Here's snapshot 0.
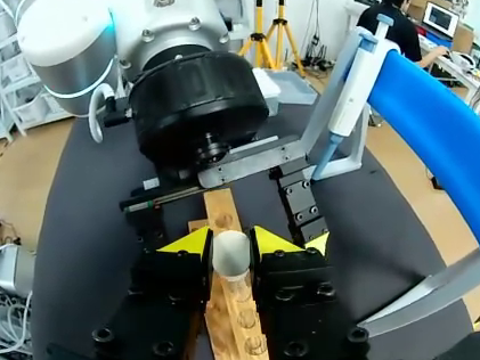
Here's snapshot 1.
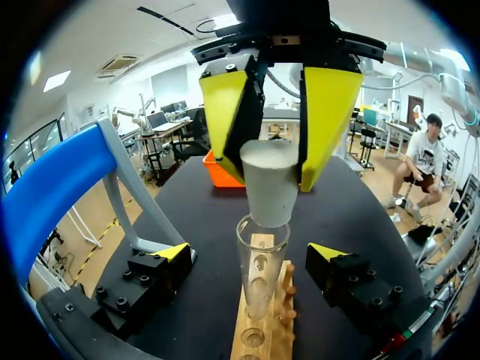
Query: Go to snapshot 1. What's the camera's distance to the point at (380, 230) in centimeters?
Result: 27 centimetres
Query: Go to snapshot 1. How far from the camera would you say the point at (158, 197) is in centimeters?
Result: 44 centimetres
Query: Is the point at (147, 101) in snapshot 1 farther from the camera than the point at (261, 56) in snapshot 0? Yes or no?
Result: yes
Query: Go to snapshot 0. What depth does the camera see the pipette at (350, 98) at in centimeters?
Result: 23 centimetres
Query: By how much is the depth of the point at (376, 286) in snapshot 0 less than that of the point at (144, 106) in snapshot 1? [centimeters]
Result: 187 centimetres
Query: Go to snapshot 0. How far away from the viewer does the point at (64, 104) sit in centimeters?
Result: 23 centimetres
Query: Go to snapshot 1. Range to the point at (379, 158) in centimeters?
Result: 247 centimetres
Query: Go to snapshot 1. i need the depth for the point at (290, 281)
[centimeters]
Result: 21 centimetres
